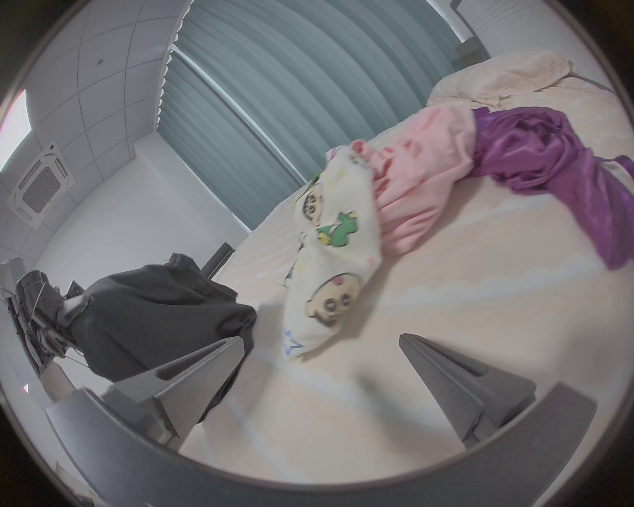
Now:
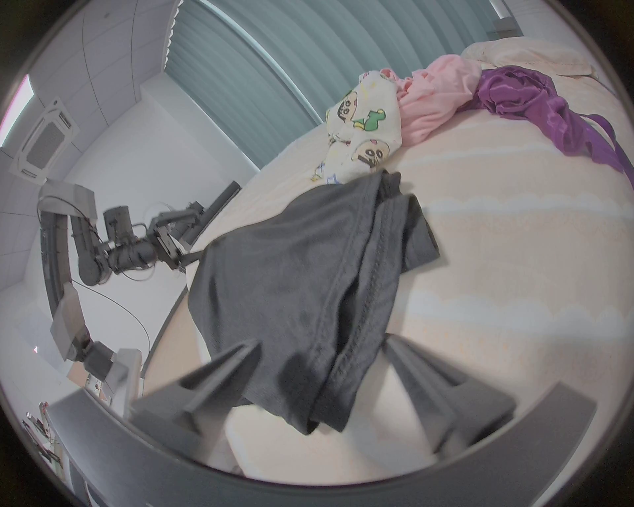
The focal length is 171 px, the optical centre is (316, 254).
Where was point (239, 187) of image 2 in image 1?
[230, 249]
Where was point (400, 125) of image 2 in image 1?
[378, 235]
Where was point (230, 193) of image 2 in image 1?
[222, 256]
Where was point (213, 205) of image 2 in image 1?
[205, 267]
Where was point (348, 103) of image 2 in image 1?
[313, 198]
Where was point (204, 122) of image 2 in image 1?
[195, 185]
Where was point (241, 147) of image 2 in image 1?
[232, 208]
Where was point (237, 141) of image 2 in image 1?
[228, 203]
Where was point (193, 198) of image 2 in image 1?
hidden
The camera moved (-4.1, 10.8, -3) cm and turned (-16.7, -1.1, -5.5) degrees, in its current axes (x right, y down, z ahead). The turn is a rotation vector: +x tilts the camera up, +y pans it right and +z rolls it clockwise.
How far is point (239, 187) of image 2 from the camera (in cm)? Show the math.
Same point in image 1: (230, 249)
Lens distortion: too large to triangulate
Depth ≈ 247.0 cm
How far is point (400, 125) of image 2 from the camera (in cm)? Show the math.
Same point in image 1: (378, 235)
Lens distortion: too large to triangulate
Depth ≈ 16.9 cm
